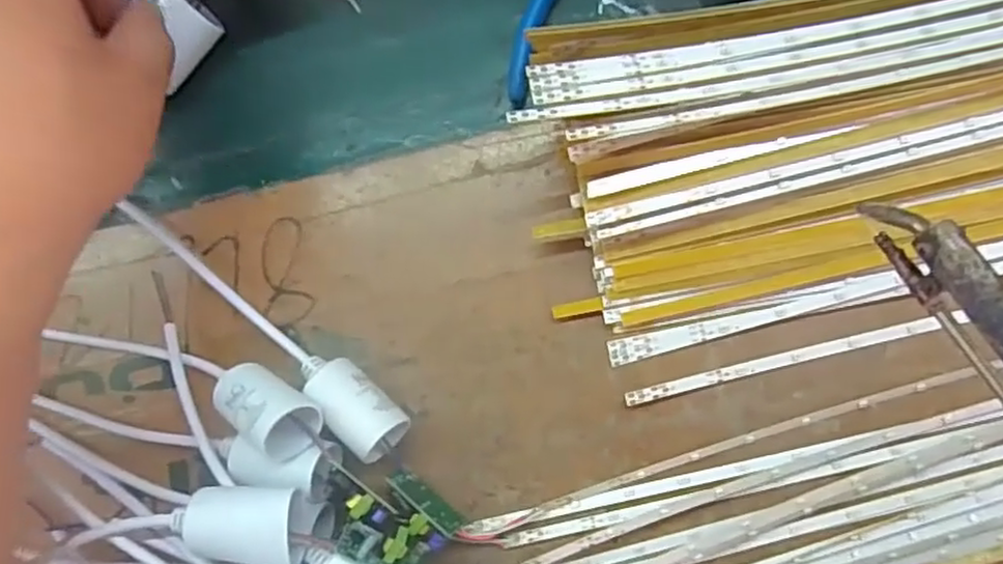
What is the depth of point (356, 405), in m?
0.31
